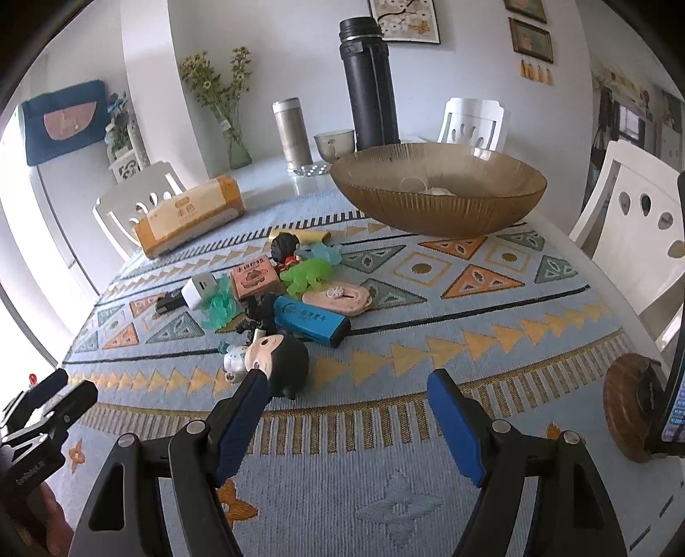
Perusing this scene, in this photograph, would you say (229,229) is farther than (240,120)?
No

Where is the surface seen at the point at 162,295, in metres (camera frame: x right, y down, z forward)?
(-0.241, -0.012, 0.287)

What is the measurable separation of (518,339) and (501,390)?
48 mm

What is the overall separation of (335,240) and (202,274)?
15.5 centimetres

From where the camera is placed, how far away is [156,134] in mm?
641

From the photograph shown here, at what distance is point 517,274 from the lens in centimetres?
21.5

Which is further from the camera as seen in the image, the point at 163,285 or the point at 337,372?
the point at 163,285

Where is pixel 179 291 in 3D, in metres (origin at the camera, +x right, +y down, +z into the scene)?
(-0.191, -0.015, 0.261)

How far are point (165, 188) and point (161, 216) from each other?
1.761ft

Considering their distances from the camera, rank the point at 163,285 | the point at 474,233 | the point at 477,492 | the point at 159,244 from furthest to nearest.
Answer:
the point at 159,244, the point at 163,285, the point at 474,233, the point at 477,492

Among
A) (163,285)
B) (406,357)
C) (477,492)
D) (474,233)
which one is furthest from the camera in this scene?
(163,285)

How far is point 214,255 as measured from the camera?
0.335 meters

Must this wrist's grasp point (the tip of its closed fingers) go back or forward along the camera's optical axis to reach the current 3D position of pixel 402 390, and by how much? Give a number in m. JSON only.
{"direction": "forward", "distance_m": 0.027}

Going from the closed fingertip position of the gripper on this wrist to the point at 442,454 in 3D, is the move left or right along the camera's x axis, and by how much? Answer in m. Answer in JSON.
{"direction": "right", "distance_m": 0.053}

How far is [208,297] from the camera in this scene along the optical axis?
0.739 ft

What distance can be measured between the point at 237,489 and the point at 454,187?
444 millimetres

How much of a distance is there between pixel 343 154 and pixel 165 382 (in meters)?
0.606

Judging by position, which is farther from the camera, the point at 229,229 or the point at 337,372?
the point at 229,229

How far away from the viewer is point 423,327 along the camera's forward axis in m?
0.190

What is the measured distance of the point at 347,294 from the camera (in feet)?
0.704

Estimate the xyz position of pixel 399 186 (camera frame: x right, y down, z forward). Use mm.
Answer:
(82, -180, 369)

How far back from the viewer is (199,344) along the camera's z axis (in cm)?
21.2

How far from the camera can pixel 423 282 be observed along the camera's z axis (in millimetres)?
226

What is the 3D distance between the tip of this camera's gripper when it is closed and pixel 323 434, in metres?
0.045

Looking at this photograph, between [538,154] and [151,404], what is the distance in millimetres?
1560

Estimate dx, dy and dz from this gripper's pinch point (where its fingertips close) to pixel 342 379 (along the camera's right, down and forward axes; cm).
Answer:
(-0.3, 1.3, 4.0)

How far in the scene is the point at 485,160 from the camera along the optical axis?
31.5 cm
